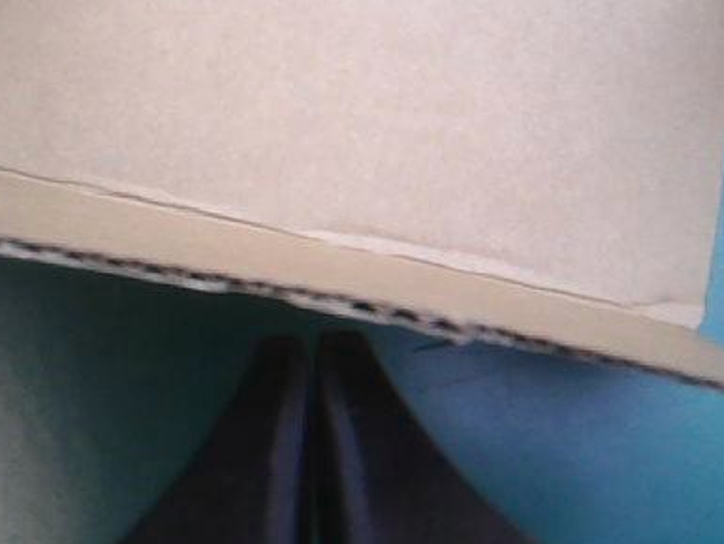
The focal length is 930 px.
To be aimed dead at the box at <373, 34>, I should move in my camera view up.
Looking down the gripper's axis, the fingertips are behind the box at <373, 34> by 4 in.
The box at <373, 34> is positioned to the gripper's right.
